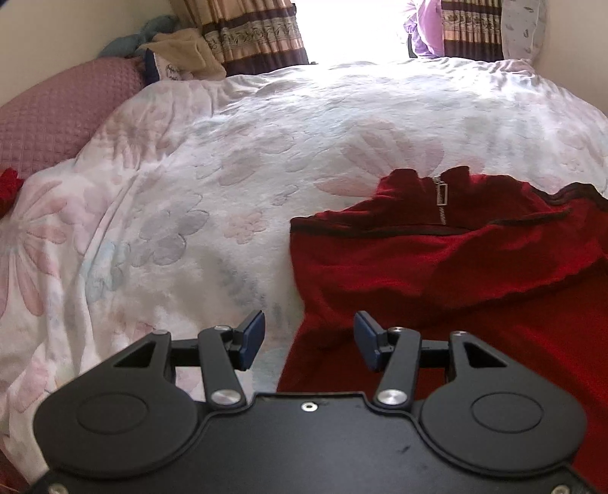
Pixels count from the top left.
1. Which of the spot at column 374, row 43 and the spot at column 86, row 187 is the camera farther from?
the spot at column 374, row 43
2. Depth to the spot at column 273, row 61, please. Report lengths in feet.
4.9 ft
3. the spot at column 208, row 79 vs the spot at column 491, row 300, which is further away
the spot at column 208, row 79
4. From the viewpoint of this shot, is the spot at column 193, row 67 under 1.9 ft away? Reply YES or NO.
NO
